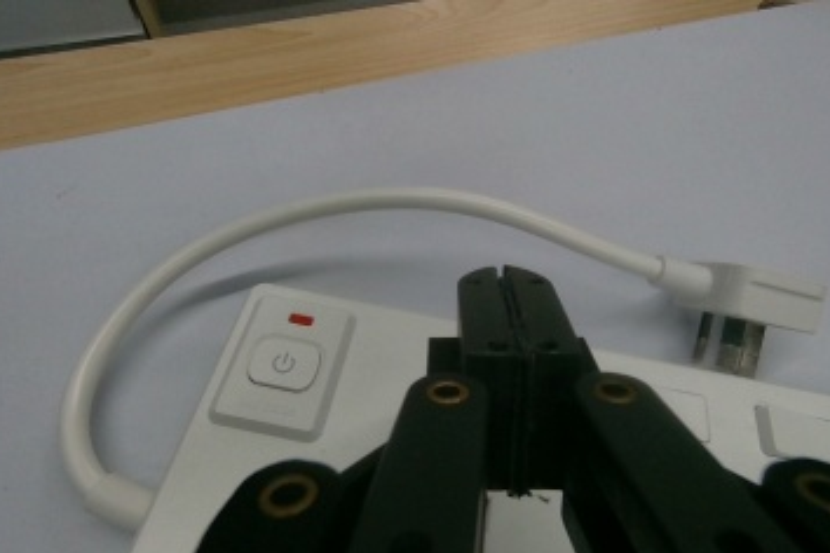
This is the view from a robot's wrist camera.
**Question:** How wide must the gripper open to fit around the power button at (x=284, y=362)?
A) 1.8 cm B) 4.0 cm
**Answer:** A)

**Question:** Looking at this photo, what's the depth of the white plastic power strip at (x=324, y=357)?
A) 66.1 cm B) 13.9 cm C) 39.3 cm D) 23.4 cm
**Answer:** B)

